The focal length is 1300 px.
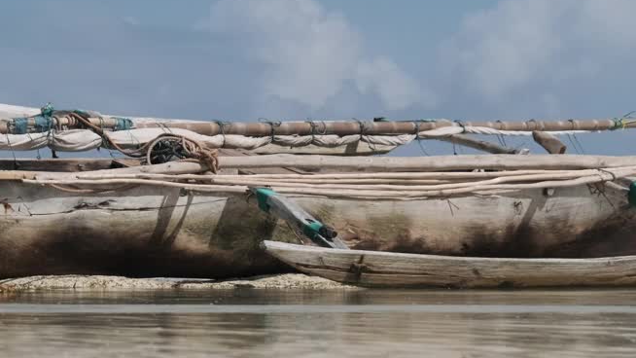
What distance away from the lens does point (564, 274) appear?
43.0ft

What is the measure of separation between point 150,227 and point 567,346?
8788 mm

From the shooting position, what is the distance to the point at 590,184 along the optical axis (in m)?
15.3

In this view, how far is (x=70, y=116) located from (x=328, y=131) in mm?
3573

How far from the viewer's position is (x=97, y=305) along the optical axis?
32.2 feet

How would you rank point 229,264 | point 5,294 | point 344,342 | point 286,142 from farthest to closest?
point 286,142 → point 229,264 → point 5,294 → point 344,342

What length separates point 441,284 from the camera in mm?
12821

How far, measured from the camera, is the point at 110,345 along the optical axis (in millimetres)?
5839

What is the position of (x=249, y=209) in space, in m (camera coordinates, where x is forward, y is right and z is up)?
(14.41, -0.76, -0.34)

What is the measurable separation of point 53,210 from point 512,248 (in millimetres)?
5304

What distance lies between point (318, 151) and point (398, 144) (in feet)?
3.76

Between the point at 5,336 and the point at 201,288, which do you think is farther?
the point at 201,288

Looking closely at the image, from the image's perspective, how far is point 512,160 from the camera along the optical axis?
50.9ft

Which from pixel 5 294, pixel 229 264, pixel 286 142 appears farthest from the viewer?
pixel 286 142

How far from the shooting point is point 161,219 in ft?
46.4

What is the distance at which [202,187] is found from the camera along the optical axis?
46.4ft

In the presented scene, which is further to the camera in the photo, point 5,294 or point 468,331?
point 5,294

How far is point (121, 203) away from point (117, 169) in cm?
38

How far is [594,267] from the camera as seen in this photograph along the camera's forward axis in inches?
516

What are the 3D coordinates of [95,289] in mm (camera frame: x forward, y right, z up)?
(13298, -2277, -1131)

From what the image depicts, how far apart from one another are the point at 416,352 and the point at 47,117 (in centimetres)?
1099

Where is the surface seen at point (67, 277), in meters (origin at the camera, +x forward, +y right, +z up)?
(13.90, -2.68, -1.06)
